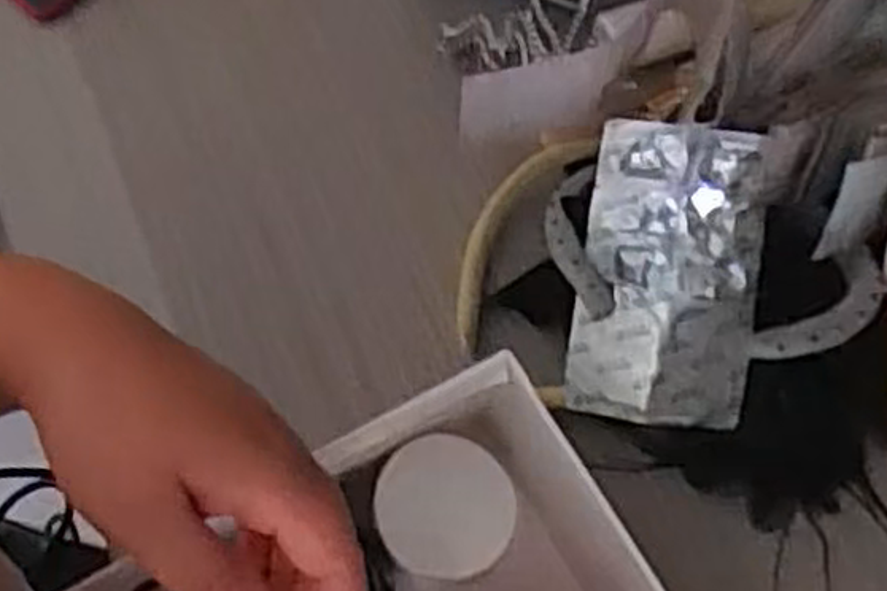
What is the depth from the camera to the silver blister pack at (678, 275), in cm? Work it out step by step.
Opposite edges: (694, 125), (651, 427)
Actual span parallel to the image plane ≈ 13.8 cm
Apparent span = √((694 - 651)² + (427 - 125)²) = 305 px
Focal length ≈ 1120 px
Depth = focal length · actual span / apparent span = 1120 · 13.8 / 305 = 50.7 cm
